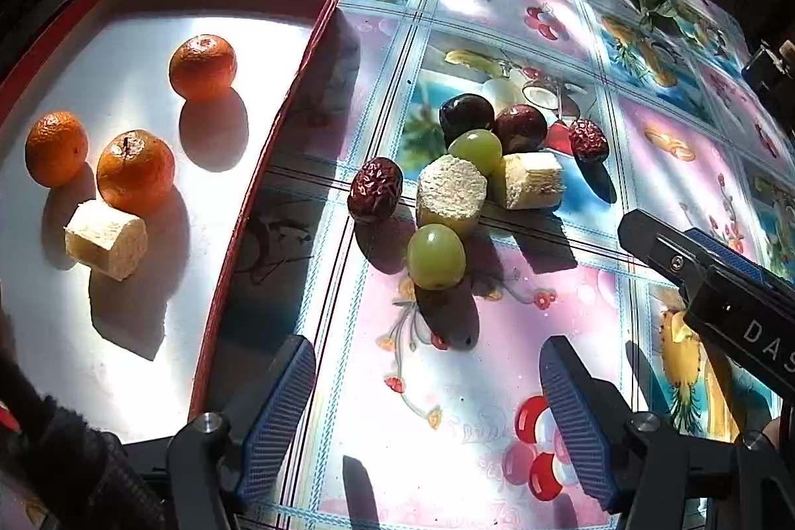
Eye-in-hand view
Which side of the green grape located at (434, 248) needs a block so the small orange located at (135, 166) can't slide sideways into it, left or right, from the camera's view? left
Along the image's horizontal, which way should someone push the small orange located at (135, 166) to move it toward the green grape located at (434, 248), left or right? right
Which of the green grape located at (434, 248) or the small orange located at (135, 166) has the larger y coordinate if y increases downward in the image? the green grape
